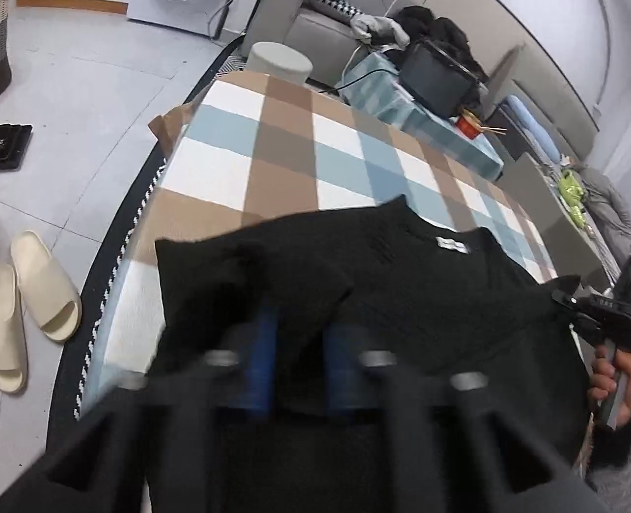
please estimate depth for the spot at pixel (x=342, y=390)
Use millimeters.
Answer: 75 mm
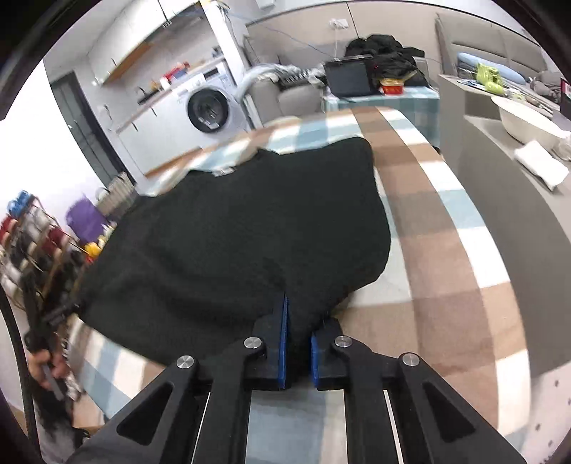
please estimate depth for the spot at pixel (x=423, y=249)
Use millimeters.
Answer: 177 mm
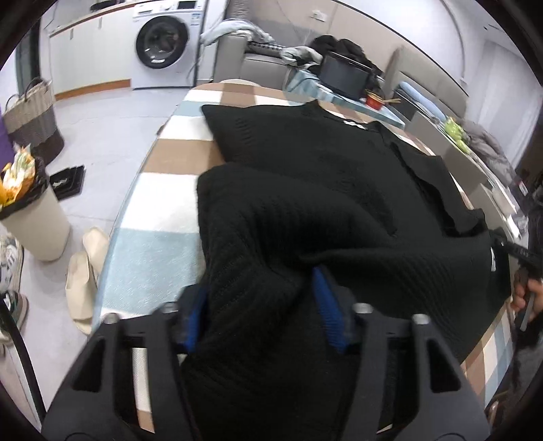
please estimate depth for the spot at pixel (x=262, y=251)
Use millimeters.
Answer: 124 mm
